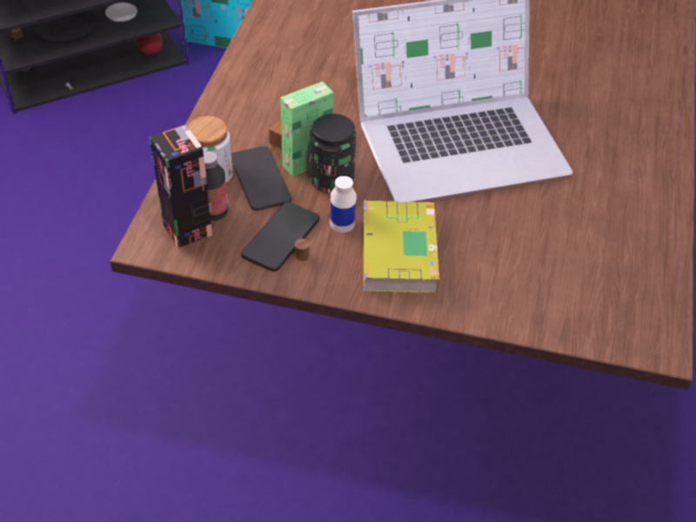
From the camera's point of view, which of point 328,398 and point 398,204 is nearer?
point 398,204

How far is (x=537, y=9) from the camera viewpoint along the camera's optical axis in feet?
7.473

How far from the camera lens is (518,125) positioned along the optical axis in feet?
6.485

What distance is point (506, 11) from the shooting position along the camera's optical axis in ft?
6.403

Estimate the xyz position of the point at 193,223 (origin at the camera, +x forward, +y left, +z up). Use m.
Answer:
(1.723, 0.267, 0.065)

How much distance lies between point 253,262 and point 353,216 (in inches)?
7.72

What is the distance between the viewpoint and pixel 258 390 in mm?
2378

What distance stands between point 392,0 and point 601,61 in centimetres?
49.3

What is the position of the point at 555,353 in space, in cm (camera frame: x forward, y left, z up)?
(161.8, -33.6, -15.0)

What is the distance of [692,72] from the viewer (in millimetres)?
2132

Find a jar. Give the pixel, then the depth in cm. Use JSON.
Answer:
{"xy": [331, 150], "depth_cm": 176.6}

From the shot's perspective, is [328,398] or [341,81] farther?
[328,398]

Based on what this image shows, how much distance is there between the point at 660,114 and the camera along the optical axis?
2034 millimetres

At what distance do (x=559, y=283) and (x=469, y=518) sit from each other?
0.696 m

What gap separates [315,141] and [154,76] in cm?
155.7

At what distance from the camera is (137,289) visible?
2.579 meters

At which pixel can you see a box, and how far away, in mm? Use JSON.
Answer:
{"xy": [301, 123], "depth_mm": 1796}

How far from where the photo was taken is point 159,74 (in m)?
3.187

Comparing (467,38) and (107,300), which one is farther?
(107,300)
